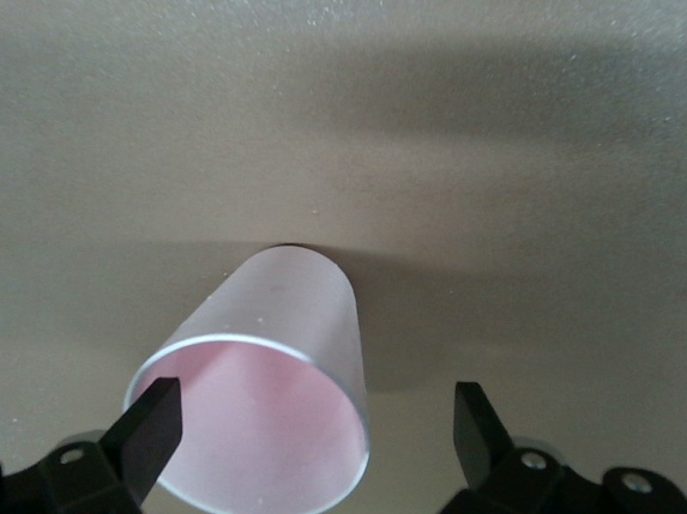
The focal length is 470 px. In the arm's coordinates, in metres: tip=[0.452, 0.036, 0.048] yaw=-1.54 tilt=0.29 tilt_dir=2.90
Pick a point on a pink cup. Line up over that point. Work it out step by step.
Pink cup: pixel (273, 400)
Where the gripper would land: (335, 317)
Gap right in the image ≈ -0.023 m
Gap up in the image ≈ -0.017 m
Image right, in the arm's axes = (cos(yaw), sin(yaw)) = (cos(-1.54), sin(-1.54)) = (0.031, -1.000)
Image up, in the arm's axes = (-sin(yaw), cos(yaw)) = (1.000, 0.031)
Move = gap right * image right + gap up * image up = -0.023 * (0.031, -1.000) + (-0.017) * (1.000, 0.031) = (-0.018, 0.022) m
Target = tip + move = (0.452, 0.036) + (-0.018, 0.022) = (0.434, 0.058) m
Distance to move = sqrt((-0.018)^2 + 0.022^2) = 0.028 m
Already lined up (within 0.02 m)? 0.028 >= 0.02, so no
